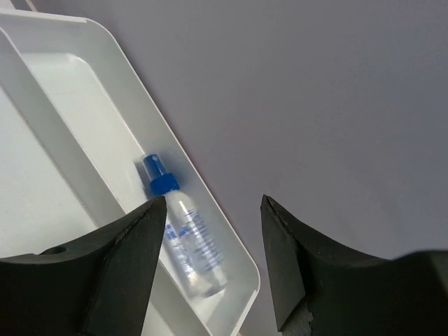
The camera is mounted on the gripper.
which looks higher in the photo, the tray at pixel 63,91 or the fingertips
The tray at pixel 63,91

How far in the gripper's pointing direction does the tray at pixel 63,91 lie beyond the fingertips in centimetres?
10.7

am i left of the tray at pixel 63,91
No

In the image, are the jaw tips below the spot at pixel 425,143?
Yes

